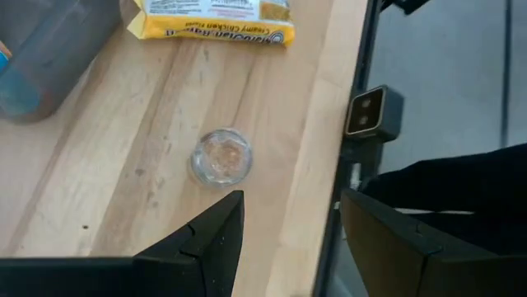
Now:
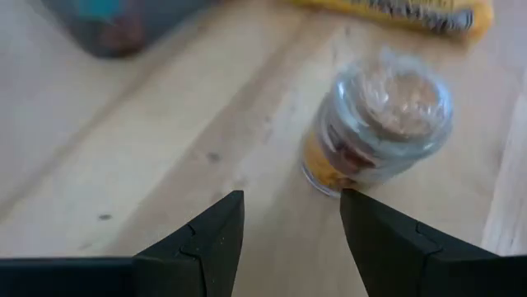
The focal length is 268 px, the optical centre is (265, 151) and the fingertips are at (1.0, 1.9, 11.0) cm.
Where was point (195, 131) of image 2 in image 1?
[121, 157]
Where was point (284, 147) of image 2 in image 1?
[181, 153]
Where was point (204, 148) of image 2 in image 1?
[132, 167]
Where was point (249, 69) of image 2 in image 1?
[144, 101]
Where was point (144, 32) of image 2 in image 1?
[56, 99]
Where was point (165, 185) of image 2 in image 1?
[115, 197]
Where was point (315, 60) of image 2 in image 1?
[188, 84]
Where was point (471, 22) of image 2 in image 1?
[283, 38]
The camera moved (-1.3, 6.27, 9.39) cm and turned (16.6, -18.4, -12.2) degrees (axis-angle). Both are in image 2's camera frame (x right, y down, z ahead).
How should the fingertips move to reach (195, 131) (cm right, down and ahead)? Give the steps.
Same point in image 1: (121, 157)
Lens distortion: small
With the camera's turn undone = (121, 157) rotated by (-16.6, 18.4, 12.2) degrees = (209, 212)
Parallax in y = 212 - 131 = 81 px
Pixels from centre = 212 - 151 = 61 px
Depth = (focal length * move down - pixels from centre * move ahead) / parallax = (268 * 6.27 - 61 * 9.39) / 81 = (1680.36 - 572.79) / 81 = 1107.57 / 81 = 13.7 cm
Right of the camera = (x - centre x) * depth / focal length = (195 - 265) * 13.7 / 268 = -3.6 cm
Down from the camera = (y - centre y) * depth / focal length = (131 - 151) * 13.7 / 268 = -1.0 cm
Offset = (right, down, depth) - fingertips = (-3.6, -1.0, 13.7) - (1.0, 1.9, 11.0) = (-4.6, -2.9, 2.7) cm
If I closed now, would that point be between the fingertips? no
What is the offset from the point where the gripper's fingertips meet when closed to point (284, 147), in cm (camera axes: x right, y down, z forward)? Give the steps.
Same point in image 1: (181, 153)
Lens distortion: small
With the camera's turn undone = (181, 153) rotated by (-16.6, 18.4, 12.2) degrees = (261, 222)
Parallax in y = 222 - 147 = 75 px
Pixels from centre = 222 - 151 = 71 px
Depth = (focal length * move down - pixels from centre * move ahead) / parallax = (268 * 6.27 - 71 * 9.39) / 75 = (1680.36 - 666.69) / 75 = 1013.67 / 75 = 13.5 cm
Right of the camera = (x - centre x) * depth / focal length = (284 - 265) * 13.5 / 268 = 1.0 cm
Down from the camera = (y - centre y) * depth / focal length = (147 - 151) * 13.5 / 268 = -0.2 cm
Offset = (right, down, depth) - fingertips = (1.0, -0.2, 13.5) - (1.0, 1.9, 11.0) = (0.0, -2.1, 2.5) cm
If I closed now, would that point be between the fingertips? no
